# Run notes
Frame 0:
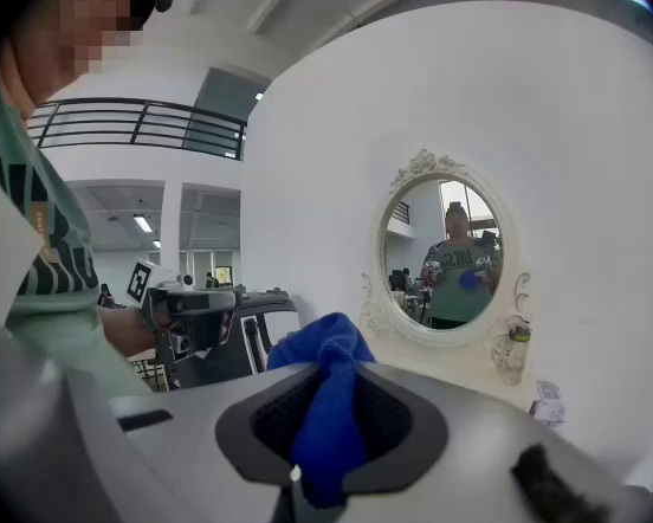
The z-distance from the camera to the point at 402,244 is 694 mm.
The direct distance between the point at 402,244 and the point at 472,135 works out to 490 mm.
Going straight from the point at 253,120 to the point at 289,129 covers 1391 mm.
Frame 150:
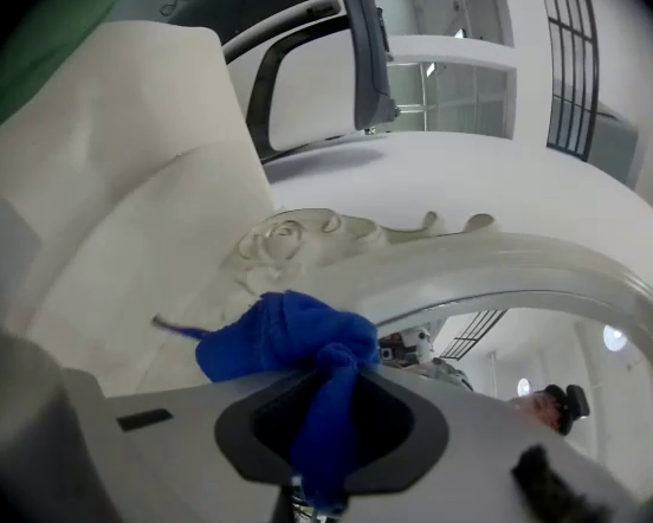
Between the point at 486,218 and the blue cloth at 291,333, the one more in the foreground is the blue cloth at 291,333.
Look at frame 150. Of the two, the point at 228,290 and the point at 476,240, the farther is the point at 228,290.
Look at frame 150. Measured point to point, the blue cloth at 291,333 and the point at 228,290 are 112 mm apart.
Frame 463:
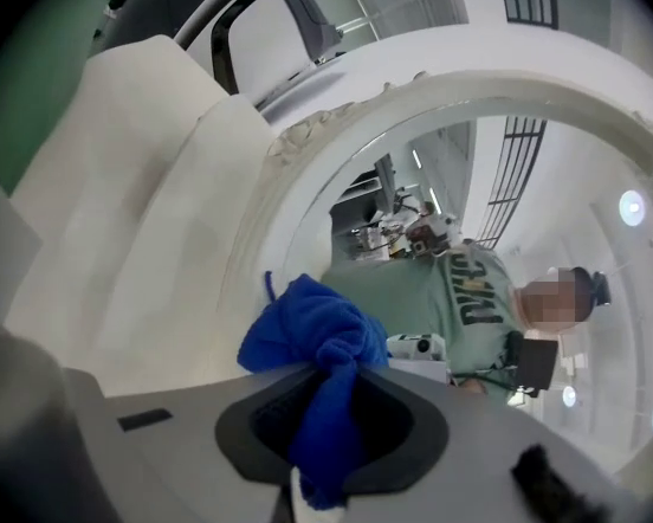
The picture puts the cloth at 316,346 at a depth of 98 mm.
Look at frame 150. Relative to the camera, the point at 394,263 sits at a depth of 129 mm.
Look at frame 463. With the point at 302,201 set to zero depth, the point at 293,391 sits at -136 mm.
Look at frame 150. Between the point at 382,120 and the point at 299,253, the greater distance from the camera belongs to the point at 382,120.
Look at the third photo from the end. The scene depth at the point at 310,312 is 1137 mm.
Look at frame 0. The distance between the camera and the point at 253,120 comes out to 2154 mm.
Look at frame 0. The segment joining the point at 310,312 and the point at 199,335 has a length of 974 mm.
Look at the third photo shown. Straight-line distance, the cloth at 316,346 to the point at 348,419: 44 mm.
